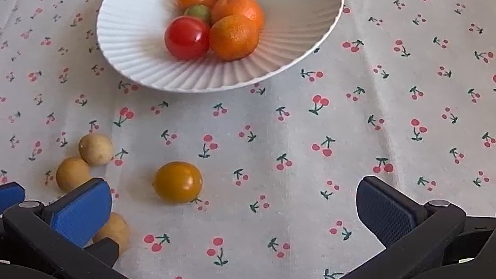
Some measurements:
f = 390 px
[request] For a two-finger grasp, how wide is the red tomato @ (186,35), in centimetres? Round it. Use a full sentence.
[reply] The width of the red tomato @ (186,35) is 4 centimetres.
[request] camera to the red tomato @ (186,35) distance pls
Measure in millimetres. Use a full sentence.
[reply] The estimated depth of the red tomato @ (186,35) from the camera is 293 millimetres.
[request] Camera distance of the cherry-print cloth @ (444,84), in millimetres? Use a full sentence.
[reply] The camera is separated from the cherry-print cloth @ (444,84) by 278 millimetres.
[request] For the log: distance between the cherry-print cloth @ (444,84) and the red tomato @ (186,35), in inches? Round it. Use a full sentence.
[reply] The segment joining the cherry-print cloth @ (444,84) and the red tomato @ (186,35) has a length of 8 inches.
